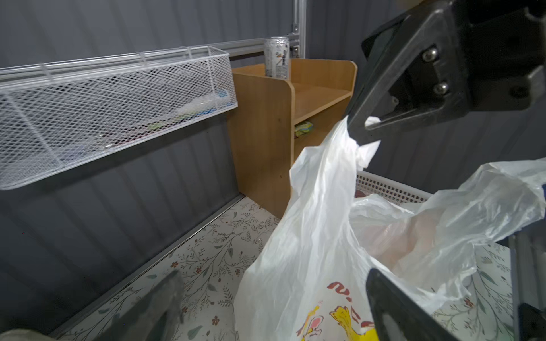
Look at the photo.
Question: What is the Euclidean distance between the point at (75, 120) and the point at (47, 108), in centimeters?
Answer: 2.8 cm

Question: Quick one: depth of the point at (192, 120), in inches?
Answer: 15.4 in

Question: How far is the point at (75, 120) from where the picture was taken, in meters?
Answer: 0.273 m

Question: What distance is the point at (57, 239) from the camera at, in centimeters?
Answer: 39.8 cm

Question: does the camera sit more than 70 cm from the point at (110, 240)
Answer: No

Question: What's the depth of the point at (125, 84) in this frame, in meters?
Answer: 0.314 m

